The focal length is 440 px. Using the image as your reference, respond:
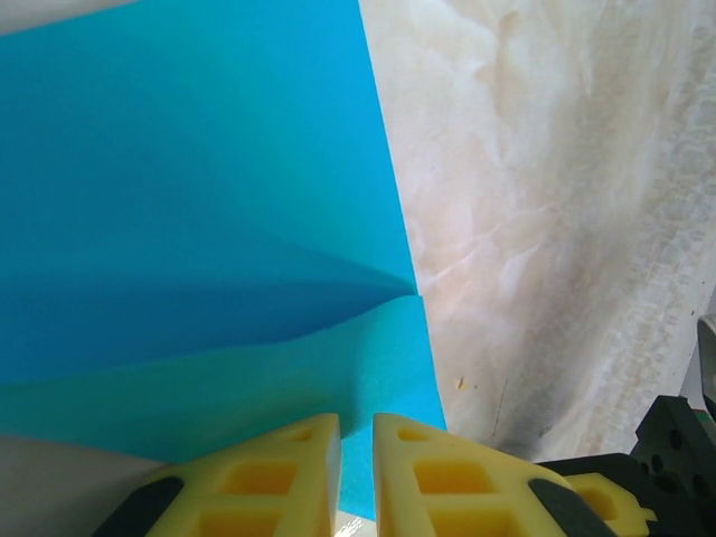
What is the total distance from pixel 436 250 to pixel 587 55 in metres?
0.081

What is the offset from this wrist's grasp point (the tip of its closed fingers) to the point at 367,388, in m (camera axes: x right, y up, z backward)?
(0.003, 0.009, -0.003)

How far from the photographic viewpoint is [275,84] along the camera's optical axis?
0.207ft

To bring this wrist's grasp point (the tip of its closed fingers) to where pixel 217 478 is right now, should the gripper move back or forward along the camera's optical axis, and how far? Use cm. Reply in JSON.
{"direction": "back", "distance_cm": 2.8}

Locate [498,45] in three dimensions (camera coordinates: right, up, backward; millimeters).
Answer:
(33, 50, -97)

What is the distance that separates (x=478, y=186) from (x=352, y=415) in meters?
0.061

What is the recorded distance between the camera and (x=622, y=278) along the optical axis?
0.713ft

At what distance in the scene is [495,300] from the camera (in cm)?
13.0

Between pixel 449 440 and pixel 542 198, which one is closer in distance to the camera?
pixel 449 440

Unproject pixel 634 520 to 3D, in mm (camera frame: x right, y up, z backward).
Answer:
(76, -67, -117)

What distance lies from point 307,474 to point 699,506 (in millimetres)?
121

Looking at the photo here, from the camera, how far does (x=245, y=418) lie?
0.077 meters

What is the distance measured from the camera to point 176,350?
2.58 inches

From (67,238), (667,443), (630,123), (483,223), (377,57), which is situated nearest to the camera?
(67,238)

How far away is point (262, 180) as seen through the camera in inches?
2.62

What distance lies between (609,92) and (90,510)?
0.177 m

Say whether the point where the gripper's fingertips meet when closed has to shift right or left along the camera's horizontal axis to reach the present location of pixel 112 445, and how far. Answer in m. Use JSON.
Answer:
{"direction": "left", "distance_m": 0.035}

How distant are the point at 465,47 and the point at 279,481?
8.9 cm

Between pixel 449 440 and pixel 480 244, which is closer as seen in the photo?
pixel 449 440

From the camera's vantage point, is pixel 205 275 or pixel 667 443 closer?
pixel 205 275

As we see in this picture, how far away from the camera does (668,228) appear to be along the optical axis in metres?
0.257

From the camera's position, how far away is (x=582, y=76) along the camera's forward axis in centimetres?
12.9

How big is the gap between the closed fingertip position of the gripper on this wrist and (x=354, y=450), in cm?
0.8

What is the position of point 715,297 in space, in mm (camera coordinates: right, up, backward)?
(423, -29, -505)

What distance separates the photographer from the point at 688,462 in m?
0.129

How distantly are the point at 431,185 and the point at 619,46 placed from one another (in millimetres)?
100

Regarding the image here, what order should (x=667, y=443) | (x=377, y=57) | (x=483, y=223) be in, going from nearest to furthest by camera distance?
(x=377, y=57) < (x=483, y=223) < (x=667, y=443)
